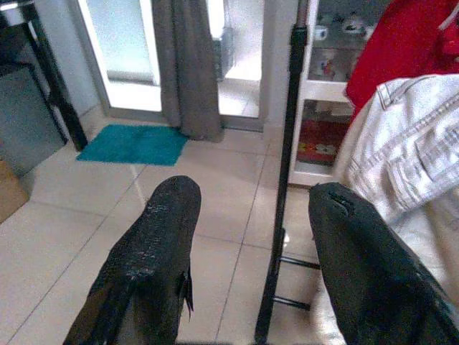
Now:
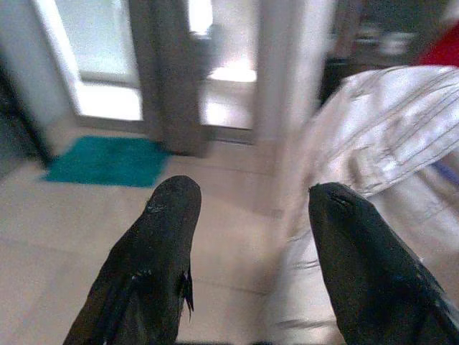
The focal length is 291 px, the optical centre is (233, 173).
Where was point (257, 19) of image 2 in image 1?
[263, 20]
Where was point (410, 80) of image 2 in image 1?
moved
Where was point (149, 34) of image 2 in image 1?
[172, 34]
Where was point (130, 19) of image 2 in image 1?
[157, 22]
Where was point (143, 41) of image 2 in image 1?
[167, 40]
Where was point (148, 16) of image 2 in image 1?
[172, 19]
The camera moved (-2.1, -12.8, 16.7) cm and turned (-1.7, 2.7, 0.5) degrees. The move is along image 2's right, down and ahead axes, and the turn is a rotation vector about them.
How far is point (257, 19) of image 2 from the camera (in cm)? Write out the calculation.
Match in image 1: (263, 20)
Lens distortion: small
Corrected for the turn = (263, 20) rotated by (1.7, -2.7, -0.5) degrees = (248, 9)
Disparity in y = 9 - 19 = -10 px
Pixels from centre = 9 - 173 = -164 px
Depth = (focal length × move down - pixels from centre × move ahead) / disparity = (291 × (-12.8) - (-164) × 16.7) / (-10) = (-3724.8 - (-2738.8)) / (-10) = -986 / (-10) = 98.6 cm
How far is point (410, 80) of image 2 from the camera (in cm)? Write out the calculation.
Match in image 1: it moved, so can't triangulate
Estimated depth ≈ 25.3 cm
